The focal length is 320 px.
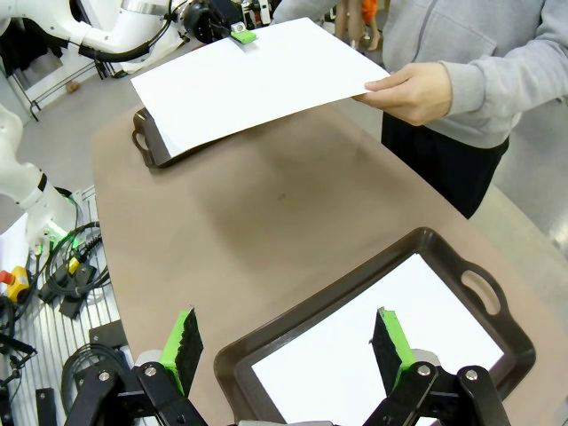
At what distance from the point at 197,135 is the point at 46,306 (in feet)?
2.370

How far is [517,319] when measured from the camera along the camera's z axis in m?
0.385

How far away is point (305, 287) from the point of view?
478mm

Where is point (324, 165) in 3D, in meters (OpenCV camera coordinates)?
(0.076, -0.111, 0.616)

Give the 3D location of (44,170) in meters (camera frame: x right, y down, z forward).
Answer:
(-2.190, -0.469, 2.305)

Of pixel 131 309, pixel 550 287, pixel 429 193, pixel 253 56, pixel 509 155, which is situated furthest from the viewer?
pixel 509 155

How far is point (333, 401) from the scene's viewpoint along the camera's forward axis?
372mm

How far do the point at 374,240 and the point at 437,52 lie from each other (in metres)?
0.360

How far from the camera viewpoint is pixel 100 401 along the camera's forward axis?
0.074 metres

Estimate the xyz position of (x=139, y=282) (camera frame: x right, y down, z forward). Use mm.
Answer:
(-259, 107, 523)

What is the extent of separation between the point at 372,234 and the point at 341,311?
0.471 feet

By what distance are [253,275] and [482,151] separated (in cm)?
54.3

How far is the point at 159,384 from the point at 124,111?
3085mm

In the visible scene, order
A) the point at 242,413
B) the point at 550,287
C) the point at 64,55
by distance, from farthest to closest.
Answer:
the point at 64,55, the point at 550,287, the point at 242,413

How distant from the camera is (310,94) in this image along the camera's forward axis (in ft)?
1.152

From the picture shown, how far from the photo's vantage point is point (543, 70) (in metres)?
0.316

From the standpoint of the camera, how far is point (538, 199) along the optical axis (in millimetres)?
1475

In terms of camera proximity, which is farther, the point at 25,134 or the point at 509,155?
the point at 25,134

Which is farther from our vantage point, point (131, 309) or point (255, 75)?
point (131, 309)

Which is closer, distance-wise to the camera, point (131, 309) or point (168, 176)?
point (131, 309)

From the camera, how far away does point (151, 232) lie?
1.912 ft

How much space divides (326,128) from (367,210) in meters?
0.239

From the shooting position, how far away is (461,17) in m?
0.401
